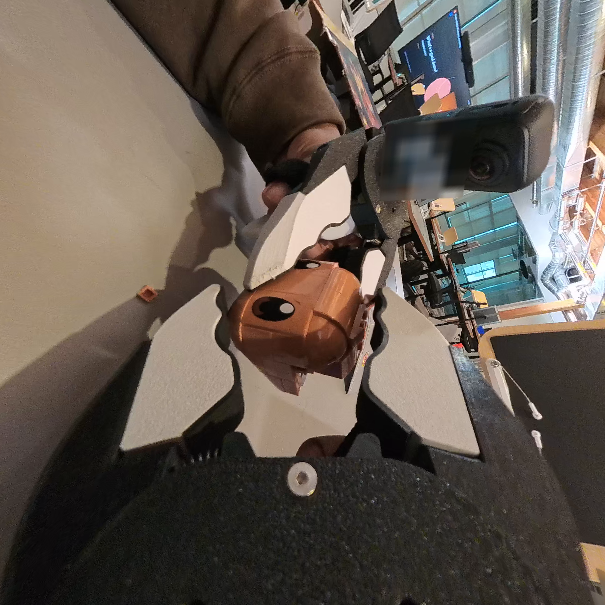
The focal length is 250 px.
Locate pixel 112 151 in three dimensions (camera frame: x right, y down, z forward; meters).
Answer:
(-0.122, -0.097, 0.163)

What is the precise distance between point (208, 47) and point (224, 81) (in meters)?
0.021

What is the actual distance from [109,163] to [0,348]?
0.392 feet

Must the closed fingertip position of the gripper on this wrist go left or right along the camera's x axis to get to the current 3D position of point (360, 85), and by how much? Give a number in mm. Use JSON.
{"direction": "right", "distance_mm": 118}

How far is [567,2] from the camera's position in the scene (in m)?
3.262

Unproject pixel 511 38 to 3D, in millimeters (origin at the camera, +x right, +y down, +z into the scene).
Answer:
(3716, -4692, 4518)

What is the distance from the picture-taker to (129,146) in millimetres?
173

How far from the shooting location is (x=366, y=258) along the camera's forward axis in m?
0.181

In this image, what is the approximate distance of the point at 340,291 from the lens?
122mm

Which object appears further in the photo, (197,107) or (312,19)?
(312,19)

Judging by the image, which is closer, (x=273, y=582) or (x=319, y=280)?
(x=273, y=582)

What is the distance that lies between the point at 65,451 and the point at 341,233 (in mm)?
180

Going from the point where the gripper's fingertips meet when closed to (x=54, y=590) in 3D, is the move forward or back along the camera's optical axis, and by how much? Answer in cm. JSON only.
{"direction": "back", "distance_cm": 10.5}

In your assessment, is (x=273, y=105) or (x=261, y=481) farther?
(x=273, y=105)

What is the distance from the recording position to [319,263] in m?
0.141

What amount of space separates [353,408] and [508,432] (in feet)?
0.940

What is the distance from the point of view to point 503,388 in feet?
1.368

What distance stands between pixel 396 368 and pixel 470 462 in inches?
1.12

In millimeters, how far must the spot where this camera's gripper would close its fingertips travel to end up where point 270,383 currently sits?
117

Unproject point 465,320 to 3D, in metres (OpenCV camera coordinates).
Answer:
(2.323, 0.258, 3.616)

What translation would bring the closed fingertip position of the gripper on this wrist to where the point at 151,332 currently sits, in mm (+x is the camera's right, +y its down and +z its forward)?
(-92, 27, 11)

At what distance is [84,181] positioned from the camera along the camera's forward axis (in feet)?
0.480

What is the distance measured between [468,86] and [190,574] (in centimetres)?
638.8

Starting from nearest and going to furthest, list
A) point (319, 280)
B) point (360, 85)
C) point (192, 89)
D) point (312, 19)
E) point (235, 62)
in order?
point (319, 280) → point (235, 62) → point (192, 89) → point (312, 19) → point (360, 85)

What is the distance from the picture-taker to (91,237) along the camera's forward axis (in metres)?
0.142

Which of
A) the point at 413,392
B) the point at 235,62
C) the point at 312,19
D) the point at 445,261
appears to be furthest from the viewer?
the point at 445,261

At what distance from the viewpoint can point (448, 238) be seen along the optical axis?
182.72 inches
